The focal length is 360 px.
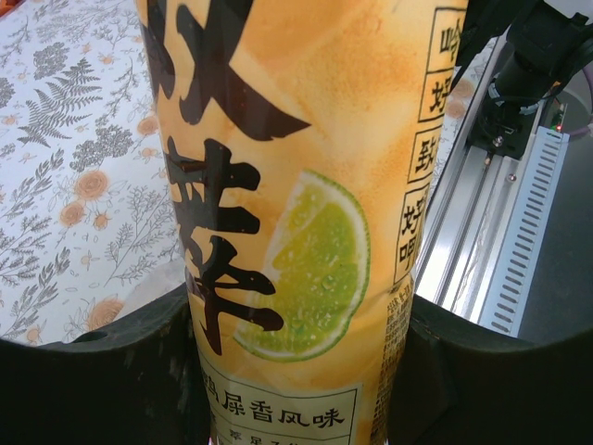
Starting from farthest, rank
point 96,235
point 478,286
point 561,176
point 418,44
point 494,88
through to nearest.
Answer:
point 494,88, point 561,176, point 96,235, point 478,286, point 418,44

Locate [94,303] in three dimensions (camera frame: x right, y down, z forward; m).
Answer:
(-0.214, 0.087, 0.390)

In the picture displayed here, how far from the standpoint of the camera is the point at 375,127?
54 mm

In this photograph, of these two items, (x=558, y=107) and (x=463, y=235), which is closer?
(x=463, y=235)

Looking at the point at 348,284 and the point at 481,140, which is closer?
the point at 348,284

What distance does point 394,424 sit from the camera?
0.303ft

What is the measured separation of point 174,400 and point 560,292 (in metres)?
0.45

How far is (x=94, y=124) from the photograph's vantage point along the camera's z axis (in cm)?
48.5

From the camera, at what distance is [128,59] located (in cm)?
53.3

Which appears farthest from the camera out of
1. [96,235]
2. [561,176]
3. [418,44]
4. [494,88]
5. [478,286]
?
[494,88]

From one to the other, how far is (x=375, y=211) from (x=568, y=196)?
498 mm

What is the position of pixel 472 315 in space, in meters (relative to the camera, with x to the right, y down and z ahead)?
(0.190, 0.098, 0.382)

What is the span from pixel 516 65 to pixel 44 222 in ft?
1.96

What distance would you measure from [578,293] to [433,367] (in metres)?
0.43

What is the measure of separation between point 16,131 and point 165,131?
554 mm

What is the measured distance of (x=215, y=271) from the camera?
0.222 ft

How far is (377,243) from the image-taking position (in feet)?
0.21

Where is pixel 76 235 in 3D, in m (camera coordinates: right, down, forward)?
(-0.254, 0.014, 0.422)

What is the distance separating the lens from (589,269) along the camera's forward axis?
15.80 inches

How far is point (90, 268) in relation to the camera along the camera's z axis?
1.330 ft

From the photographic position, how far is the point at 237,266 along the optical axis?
0.213ft

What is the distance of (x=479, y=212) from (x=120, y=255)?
1.383 feet

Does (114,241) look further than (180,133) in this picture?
Yes
